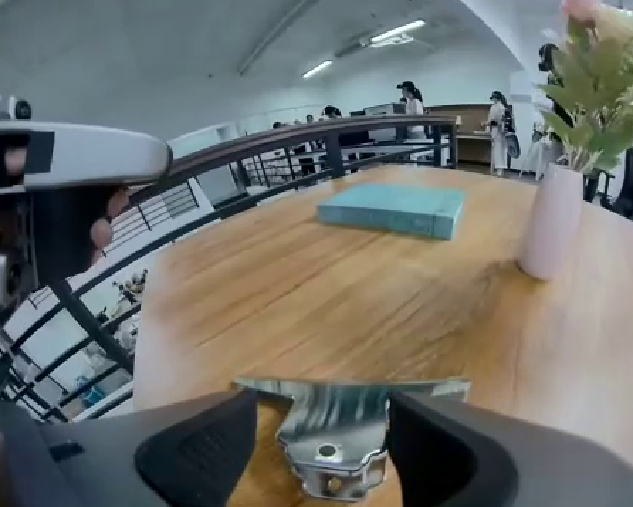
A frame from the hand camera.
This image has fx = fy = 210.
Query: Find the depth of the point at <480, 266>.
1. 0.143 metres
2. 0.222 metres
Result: 2
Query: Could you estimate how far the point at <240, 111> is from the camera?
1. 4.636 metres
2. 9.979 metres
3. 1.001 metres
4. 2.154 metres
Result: 1
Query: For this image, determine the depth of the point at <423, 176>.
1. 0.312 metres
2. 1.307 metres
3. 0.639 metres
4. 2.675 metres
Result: 3
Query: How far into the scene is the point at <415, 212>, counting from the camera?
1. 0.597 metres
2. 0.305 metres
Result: 2
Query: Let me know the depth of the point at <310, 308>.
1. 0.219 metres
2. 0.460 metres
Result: 1
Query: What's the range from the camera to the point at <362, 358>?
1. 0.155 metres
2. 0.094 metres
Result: 1
